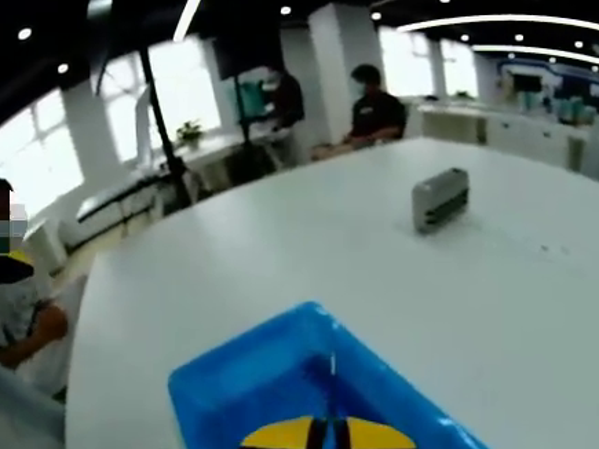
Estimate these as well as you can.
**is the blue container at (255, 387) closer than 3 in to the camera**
no

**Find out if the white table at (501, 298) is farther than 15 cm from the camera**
yes

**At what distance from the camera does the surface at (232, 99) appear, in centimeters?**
186.6 cm

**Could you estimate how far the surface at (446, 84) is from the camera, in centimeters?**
489.5 cm

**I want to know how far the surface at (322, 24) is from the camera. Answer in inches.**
132.3 in

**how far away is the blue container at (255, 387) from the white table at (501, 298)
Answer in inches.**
9.7 in

